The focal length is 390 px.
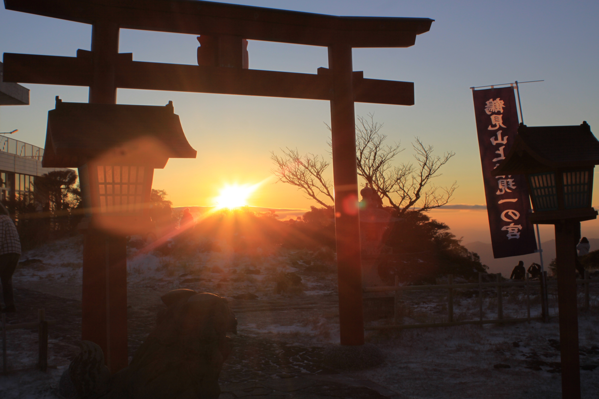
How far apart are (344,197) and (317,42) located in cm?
213

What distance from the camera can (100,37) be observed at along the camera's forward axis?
432 centimetres

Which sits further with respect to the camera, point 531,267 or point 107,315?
point 531,267

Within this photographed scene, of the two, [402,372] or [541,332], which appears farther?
[541,332]

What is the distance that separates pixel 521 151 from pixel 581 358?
410cm

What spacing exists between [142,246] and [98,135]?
1802 cm

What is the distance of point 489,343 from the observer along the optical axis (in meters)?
6.77

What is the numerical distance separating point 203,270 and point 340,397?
522 inches

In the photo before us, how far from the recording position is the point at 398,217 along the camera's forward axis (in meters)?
13.6

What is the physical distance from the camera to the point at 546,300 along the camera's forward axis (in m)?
8.22

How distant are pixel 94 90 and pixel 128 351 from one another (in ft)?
11.8

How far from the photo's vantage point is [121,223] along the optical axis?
10.3 feet

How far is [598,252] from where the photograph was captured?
20562 millimetres

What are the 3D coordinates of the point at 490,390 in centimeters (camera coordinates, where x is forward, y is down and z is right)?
(466, 227, 226)

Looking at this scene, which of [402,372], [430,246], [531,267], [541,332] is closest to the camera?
[402,372]

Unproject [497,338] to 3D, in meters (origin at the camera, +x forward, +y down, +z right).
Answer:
(7.21, 2.54, 3.62)

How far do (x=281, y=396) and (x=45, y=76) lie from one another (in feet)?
14.2

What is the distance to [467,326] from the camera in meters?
8.12

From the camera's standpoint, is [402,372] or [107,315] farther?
[402,372]

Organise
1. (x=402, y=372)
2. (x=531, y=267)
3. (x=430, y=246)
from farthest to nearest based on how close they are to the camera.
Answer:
1. (x=430, y=246)
2. (x=531, y=267)
3. (x=402, y=372)

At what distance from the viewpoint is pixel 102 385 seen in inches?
114

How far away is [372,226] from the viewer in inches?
372

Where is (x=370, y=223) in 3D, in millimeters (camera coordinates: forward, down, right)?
(9414, 580, 1693)
